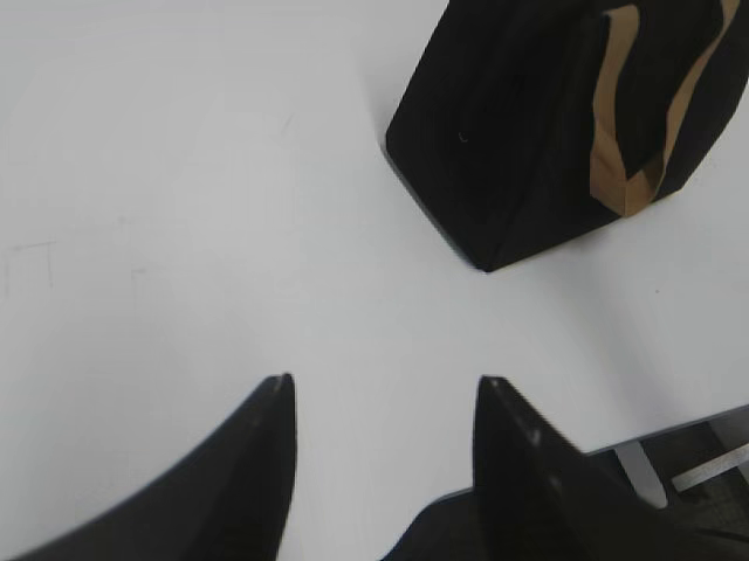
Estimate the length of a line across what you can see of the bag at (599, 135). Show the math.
Real size ≈ 25.8 cm
Edges: (386, 135), (717, 135)
Apparent size = 717 - 386 = 331 px
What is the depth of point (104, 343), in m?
0.338
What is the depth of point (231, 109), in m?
0.482
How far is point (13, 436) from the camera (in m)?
0.298
